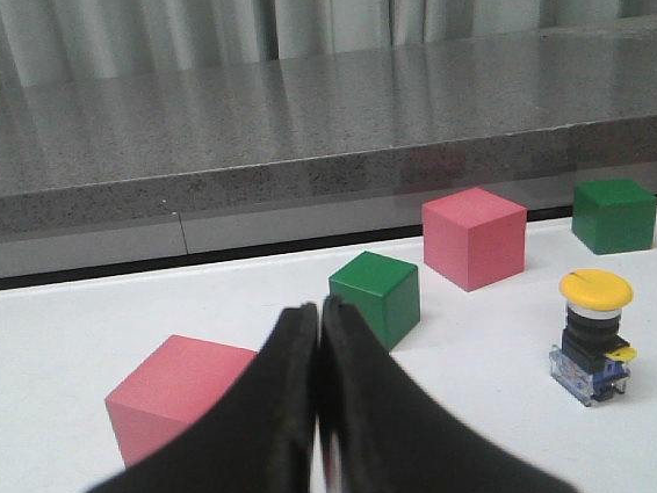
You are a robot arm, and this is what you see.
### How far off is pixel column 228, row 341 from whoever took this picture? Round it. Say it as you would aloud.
Forty-five centimetres.

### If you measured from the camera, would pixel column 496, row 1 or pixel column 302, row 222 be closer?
Pixel column 302, row 222.

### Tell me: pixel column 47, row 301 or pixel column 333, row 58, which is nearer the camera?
Pixel column 47, row 301.

